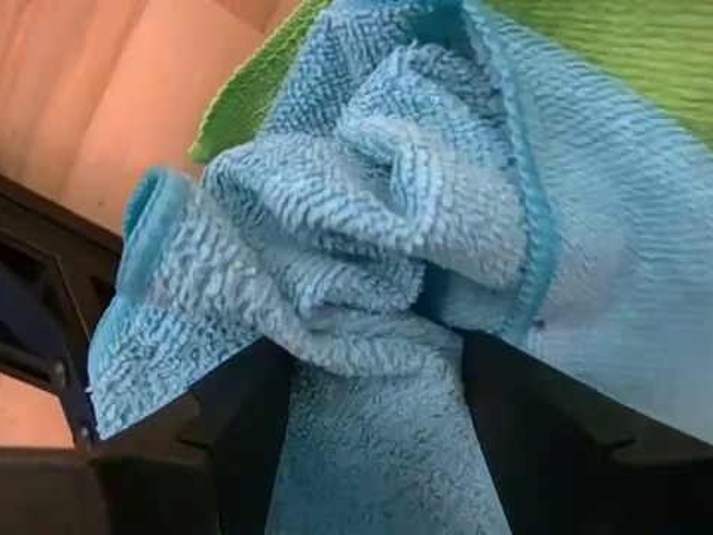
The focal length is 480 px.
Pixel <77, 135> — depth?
13.9 cm

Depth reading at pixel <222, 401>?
7.0 cm

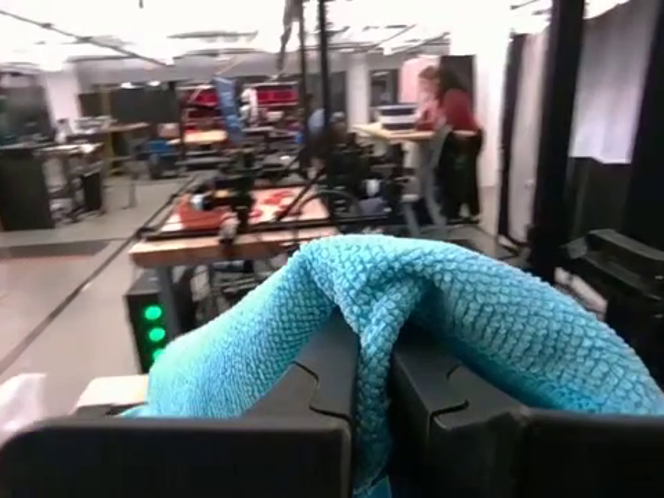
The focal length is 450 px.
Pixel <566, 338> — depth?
8.7 cm

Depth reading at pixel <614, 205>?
235.5 cm

